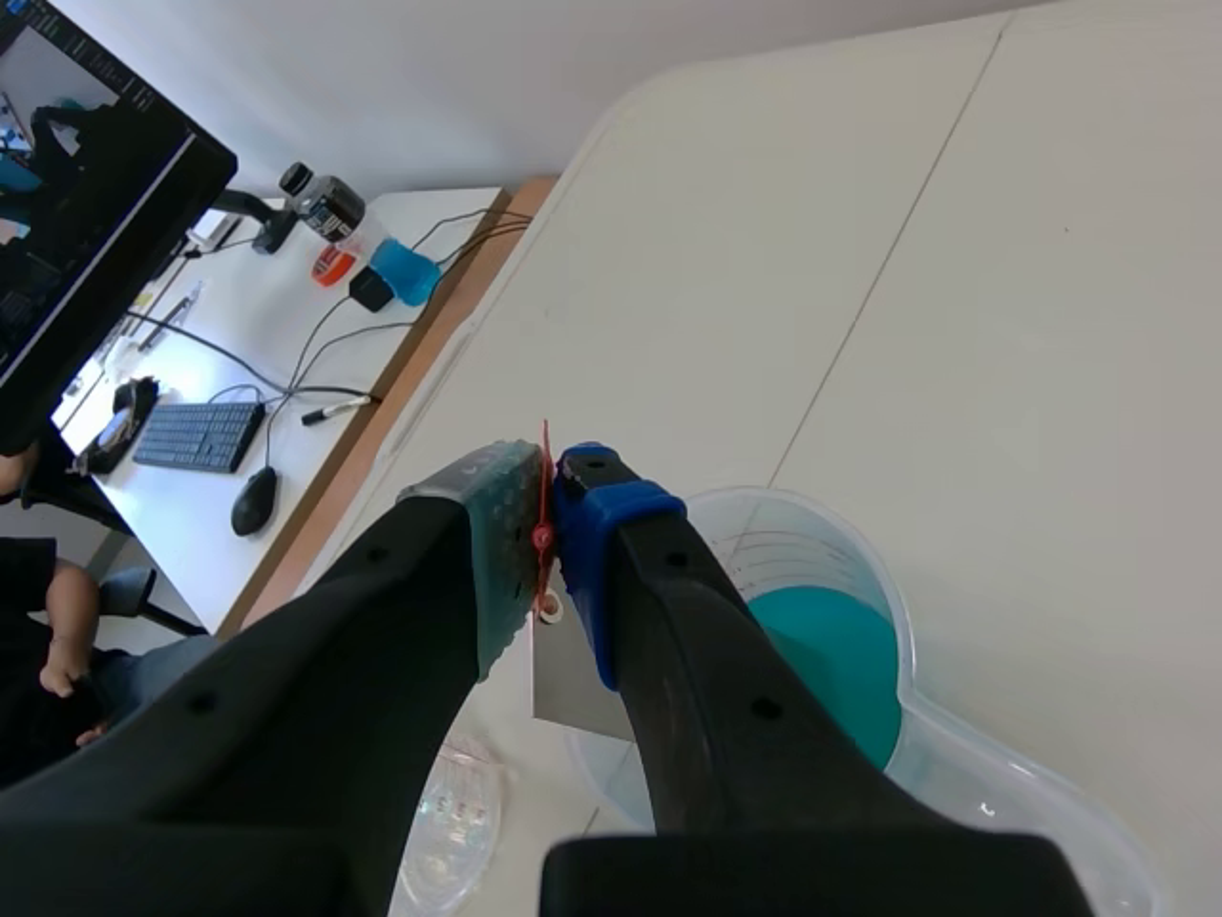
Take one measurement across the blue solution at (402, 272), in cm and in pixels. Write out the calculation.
Real span ≈ 8.4 cm
Edges: (375, 256), (432, 290)
Span in the image = √((432 − 375)² + (290 − 256)²) = 66 px
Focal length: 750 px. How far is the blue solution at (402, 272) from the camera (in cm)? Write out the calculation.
Depth = focal length × real span ÷ span in the image = 750 × 8.4 ÷ 66 = 95.5 cm
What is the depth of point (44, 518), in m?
2.70
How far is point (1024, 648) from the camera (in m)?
0.23
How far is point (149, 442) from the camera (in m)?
1.31
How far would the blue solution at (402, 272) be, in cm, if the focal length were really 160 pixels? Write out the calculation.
Depth = focal length × real span ÷ span in the image = 160 × 8.4 ÷ 66 = 20.4 cm
